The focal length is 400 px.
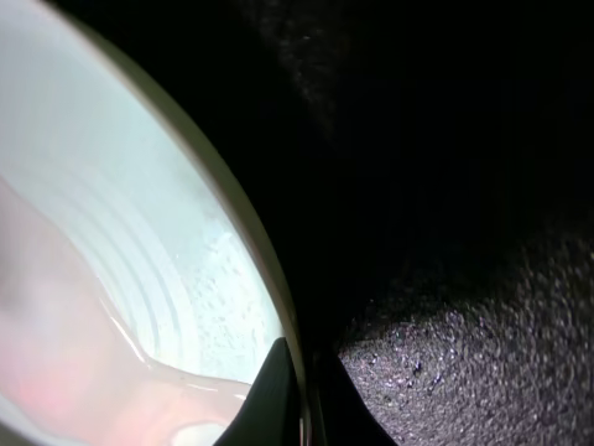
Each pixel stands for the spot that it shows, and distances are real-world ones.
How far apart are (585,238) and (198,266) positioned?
3.24 inches

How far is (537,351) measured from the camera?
8.6 centimetres

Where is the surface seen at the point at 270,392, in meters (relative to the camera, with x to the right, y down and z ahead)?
(-0.004, 0.028, 0.067)

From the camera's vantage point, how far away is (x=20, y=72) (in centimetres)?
9.3

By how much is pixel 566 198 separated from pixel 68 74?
4.17 inches

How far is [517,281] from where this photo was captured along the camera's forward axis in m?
0.081

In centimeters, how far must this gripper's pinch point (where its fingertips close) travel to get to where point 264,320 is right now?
1.3

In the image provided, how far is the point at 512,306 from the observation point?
0.275 ft

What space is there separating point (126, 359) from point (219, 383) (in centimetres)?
3.1

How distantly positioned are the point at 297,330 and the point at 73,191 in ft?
0.220

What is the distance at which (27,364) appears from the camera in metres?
0.135

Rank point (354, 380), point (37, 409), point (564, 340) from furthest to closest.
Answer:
point (37, 409), point (354, 380), point (564, 340)

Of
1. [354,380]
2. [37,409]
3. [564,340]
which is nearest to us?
[564,340]

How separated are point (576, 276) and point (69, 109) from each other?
0.114m

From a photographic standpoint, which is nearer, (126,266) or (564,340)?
(564,340)

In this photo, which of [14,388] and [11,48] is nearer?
[11,48]

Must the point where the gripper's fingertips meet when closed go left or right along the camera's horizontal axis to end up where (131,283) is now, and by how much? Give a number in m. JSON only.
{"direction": "left", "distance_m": 0.044}

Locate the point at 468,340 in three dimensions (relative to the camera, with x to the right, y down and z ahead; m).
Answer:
(0.038, 0.026, 0.090)

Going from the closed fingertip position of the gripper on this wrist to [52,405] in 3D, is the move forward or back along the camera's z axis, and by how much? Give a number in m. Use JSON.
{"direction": "forward", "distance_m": 0.044}

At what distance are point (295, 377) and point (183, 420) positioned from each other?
6.6 centimetres

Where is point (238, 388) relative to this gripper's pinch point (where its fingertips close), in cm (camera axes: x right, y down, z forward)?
(-1.5, 1.2, 1.7)

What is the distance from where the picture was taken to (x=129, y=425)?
0.130 m

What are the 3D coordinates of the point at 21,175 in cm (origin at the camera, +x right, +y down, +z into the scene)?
(-7.4, -1.3, 10.6)

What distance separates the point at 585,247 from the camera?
75 mm

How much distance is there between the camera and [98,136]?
93mm

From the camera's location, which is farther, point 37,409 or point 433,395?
point 37,409

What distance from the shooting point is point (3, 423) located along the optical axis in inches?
5.99
